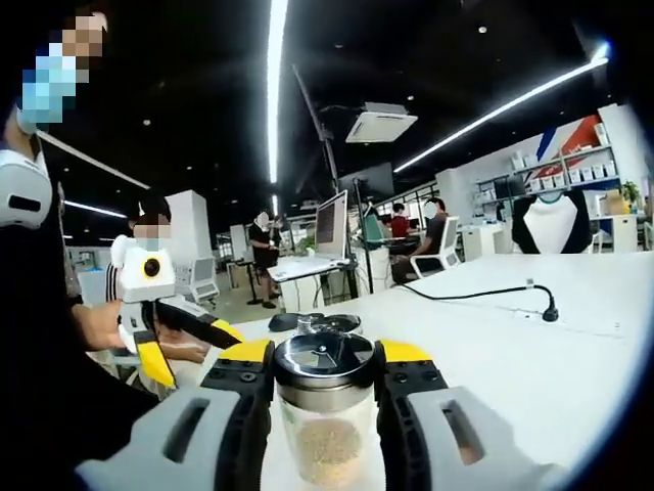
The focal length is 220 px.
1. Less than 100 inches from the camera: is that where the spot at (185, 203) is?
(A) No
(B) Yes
A
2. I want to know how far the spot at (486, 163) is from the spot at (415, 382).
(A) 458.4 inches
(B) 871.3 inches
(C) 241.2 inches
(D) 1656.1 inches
C
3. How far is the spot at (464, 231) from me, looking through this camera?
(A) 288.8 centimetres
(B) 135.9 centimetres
A
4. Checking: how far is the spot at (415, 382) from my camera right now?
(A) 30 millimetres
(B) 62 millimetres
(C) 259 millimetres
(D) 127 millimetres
B
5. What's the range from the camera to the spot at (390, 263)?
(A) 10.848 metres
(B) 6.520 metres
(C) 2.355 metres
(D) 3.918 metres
C
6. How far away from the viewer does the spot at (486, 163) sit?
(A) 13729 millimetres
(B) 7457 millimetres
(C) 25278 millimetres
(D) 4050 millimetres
D
